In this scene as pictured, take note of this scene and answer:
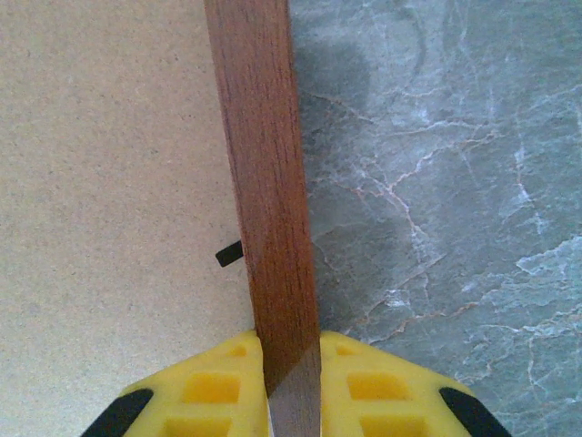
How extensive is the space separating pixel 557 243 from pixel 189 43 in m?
0.105

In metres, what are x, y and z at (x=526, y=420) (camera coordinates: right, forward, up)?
(0.073, 0.111, -0.065)

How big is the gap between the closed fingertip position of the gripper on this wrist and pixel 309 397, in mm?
13

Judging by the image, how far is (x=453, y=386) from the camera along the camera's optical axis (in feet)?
0.210

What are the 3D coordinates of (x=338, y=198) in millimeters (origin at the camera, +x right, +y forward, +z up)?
(11, 90, 4)

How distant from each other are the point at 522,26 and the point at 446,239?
0.051 metres

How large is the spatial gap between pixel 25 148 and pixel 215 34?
0.193 ft

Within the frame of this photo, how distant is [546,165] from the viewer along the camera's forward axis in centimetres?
8.7

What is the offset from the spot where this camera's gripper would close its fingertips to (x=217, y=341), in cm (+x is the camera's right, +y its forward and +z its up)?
(-2.3, 1.1, -0.2)

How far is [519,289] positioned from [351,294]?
46 millimetres

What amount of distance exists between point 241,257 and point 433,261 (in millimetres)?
52

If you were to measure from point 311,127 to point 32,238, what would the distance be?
0.080m

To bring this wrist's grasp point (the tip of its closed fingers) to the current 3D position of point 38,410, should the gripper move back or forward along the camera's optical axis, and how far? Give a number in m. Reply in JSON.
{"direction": "forward", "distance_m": 0.021}

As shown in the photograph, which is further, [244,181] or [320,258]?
[320,258]

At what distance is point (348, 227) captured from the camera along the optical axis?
92mm

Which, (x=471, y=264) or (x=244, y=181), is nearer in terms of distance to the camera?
(x=244, y=181)

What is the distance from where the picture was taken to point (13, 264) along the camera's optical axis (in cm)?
9.8

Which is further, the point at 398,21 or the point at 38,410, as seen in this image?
the point at 38,410

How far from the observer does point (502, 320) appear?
0.100 metres

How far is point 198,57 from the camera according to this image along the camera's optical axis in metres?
0.081

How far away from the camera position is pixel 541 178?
0.287 feet

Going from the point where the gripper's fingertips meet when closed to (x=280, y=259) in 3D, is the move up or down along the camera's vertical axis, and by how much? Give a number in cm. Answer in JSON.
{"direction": "up", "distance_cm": 2.5}

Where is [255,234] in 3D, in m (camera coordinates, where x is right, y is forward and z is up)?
(-0.009, 0.078, -0.004)

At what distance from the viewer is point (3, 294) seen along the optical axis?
0.331 feet

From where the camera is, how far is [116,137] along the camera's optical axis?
0.087m
